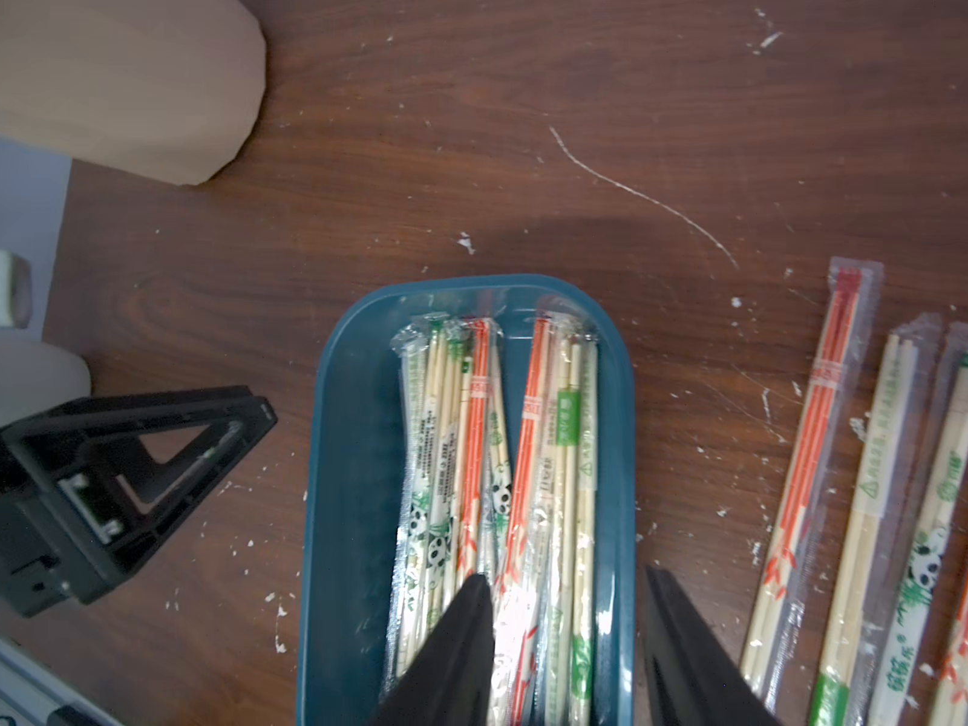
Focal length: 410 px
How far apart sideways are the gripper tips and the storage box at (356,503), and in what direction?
Best guess: 11.7 cm left.

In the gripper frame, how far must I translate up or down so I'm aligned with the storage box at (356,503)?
The TCP, moving up or down in the gripper's own frame to center on the storage box at (356,503), needs to go 8.7 cm down.

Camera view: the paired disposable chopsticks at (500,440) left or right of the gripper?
That's left.

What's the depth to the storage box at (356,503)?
About 24.1 cm.

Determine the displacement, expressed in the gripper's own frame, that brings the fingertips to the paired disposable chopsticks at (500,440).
It's 3.3 cm left, 6.0 cm down and 14.1 cm forward in the gripper's frame.

